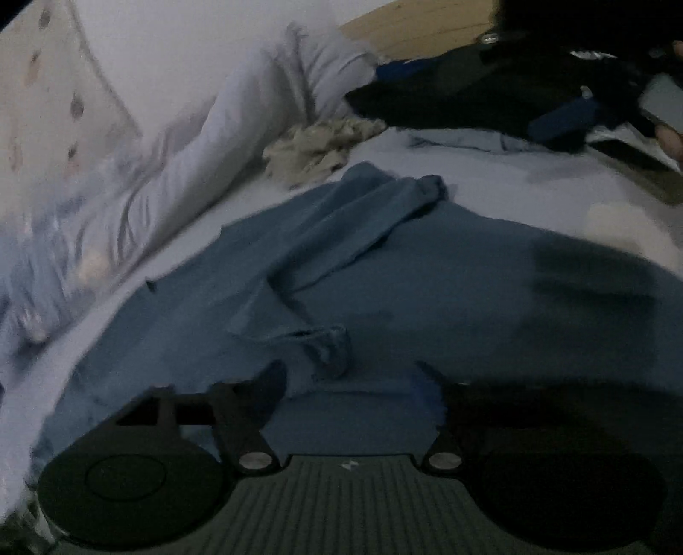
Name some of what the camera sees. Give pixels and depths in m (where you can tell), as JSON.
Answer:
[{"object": "blue long-sleeved shirt", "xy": [447, 273]}, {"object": "pale bedsheet", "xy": [490, 167], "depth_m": 0.327}]

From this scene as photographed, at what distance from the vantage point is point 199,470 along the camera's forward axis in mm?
51

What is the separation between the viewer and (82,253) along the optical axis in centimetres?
46.9

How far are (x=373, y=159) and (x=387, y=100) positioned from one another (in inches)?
4.71

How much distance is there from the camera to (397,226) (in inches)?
11.07

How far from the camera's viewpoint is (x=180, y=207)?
548 mm

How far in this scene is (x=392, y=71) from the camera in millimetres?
791

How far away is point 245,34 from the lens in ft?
3.011

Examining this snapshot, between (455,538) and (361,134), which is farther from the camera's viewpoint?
(361,134)

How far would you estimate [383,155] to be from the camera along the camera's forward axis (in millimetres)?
467

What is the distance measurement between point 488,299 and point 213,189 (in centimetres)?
59.2

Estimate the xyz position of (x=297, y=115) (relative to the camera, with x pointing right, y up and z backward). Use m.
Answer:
(-0.140, 0.448, -0.711)

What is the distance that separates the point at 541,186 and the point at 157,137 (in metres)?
0.884

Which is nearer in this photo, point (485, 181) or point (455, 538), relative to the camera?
point (455, 538)

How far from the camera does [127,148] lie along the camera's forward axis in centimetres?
63.3

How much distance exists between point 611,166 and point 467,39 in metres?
0.901

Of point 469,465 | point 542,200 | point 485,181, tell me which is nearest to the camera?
point 469,465

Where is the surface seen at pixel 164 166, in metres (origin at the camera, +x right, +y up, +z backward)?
(-0.412, 0.272, -0.565)
